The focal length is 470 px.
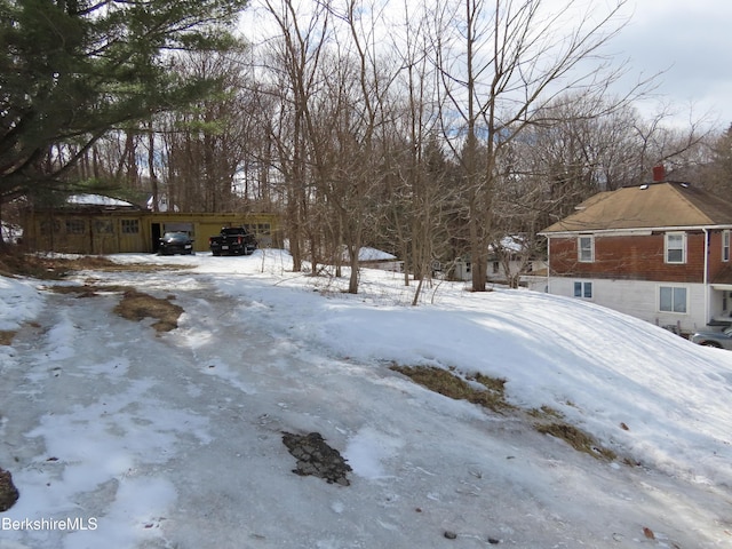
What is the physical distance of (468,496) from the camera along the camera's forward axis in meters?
3.38

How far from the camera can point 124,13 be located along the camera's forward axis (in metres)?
9.20

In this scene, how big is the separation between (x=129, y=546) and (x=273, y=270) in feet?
42.8

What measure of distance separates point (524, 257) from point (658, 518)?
21.2 metres

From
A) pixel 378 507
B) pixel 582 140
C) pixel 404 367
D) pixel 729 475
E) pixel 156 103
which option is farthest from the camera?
pixel 582 140

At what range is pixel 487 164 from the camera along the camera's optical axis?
12.0m

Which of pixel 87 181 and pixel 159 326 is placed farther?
pixel 87 181

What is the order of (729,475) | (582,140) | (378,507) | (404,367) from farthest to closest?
(582,140) → (404,367) → (729,475) → (378,507)

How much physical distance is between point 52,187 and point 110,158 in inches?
1149

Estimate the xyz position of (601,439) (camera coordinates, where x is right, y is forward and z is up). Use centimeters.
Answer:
(241, 485, -170)

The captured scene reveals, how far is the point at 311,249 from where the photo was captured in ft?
47.3

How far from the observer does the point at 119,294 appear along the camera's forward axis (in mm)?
9195

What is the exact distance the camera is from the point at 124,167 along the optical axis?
37.2 metres

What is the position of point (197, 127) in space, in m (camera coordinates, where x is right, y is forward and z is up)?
(-4.29, 12.02, 3.74)

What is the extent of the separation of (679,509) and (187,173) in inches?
1465

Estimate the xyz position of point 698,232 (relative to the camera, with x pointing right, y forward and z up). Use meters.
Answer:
(14.46, 20.56, 1.82)

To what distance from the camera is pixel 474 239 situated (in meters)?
12.6

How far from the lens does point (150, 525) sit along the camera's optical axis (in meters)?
2.62

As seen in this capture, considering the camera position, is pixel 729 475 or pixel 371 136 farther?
pixel 371 136

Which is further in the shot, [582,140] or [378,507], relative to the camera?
[582,140]

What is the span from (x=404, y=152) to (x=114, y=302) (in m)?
7.40

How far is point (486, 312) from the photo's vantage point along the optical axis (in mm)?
8164

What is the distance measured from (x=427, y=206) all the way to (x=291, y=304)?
318 centimetres
